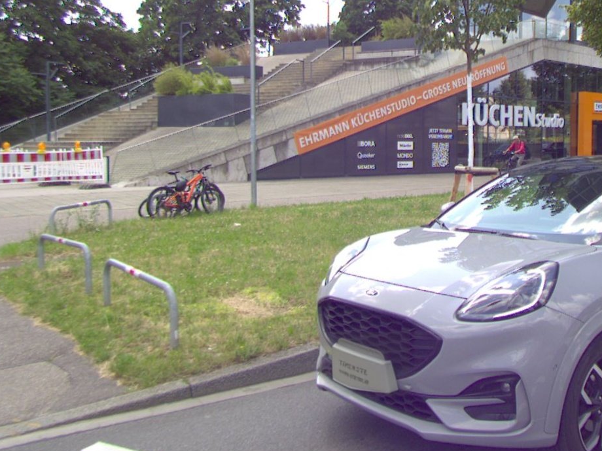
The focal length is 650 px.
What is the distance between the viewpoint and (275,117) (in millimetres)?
24701

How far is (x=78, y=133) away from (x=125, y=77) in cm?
2230

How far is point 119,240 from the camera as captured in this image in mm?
9924

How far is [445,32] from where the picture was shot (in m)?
7.61

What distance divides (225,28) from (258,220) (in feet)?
146

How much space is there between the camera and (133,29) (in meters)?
51.9

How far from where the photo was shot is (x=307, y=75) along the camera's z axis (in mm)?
30298

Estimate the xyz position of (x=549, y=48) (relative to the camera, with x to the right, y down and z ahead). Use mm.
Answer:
(12239, -8388, 30281)

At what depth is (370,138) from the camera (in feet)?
81.8

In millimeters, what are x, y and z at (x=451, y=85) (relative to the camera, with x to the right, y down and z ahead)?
(6435, -5761, 26928)

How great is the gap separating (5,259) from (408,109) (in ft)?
63.4

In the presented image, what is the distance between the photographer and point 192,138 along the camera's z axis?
2428 centimetres

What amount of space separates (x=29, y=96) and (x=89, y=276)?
40703 millimetres

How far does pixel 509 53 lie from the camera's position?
28.7 m

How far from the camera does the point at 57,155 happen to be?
21194mm

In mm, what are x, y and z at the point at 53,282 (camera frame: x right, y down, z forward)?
(-2566, 557, 7332)

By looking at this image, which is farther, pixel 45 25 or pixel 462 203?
pixel 45 25

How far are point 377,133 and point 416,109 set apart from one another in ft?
7.31

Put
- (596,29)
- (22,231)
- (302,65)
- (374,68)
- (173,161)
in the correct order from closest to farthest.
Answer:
(22,231) < (596,29) < (173,161) < (374,68) < (302,65)

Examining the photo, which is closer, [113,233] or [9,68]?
[113,233]

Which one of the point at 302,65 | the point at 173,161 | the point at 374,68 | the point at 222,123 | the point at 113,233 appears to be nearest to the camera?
the point at 113,233

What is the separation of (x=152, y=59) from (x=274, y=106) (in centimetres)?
2582

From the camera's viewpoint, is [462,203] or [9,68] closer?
[462,203]
